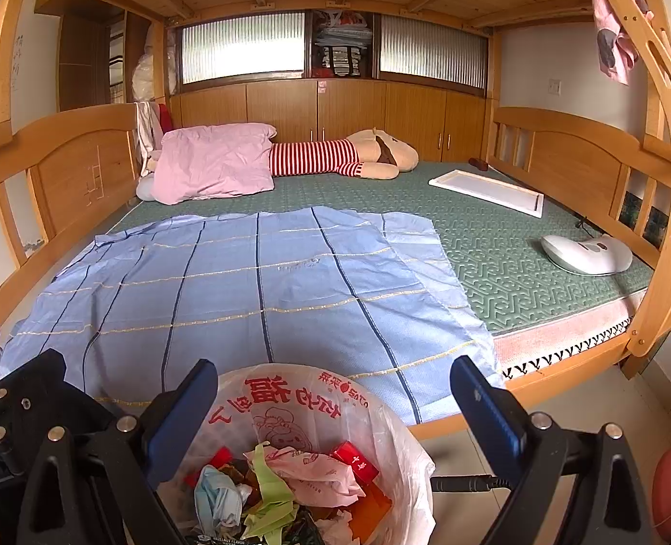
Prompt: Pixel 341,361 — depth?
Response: approx. 39.4 centimeters

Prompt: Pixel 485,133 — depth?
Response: approx. 155.7 centimeters

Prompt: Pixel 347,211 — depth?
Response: approx. 84.0 centimeters

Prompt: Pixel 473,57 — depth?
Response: approx. 133.3 centimeters

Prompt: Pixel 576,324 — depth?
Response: approx. 44.0 centimeters

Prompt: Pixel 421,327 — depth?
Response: approx. 44.4 centimeters

